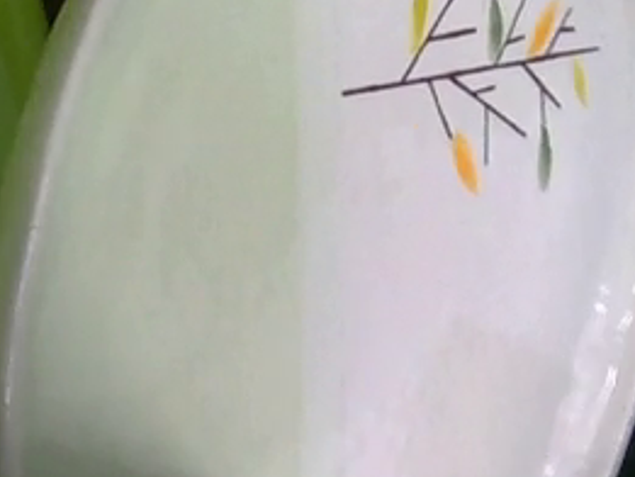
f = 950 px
The depth of pixel (633,83) is 241 millimetres.
Comparing pixel (110,229) and pixel (497,285), the more distant object is pixel (497,285).
The distance from pixel (392,188) to pixel (497,285) is 51 millimetres.
The Euclidean distance from pixel (429,349) to pixel (110,229) measures 93 millimetres.
The range from the camera to pixel (628,281) is 261 millimetres.
